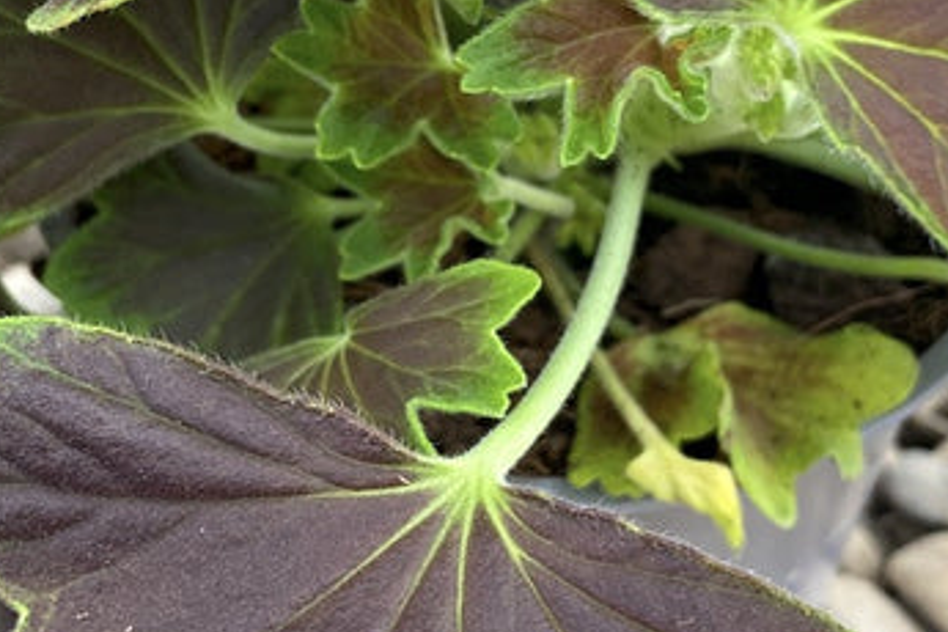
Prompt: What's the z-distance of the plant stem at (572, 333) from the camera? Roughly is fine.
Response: about 28 centimetres

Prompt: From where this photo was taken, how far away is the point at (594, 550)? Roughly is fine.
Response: about 26 centimetres

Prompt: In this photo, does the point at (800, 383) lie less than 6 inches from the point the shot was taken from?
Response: no

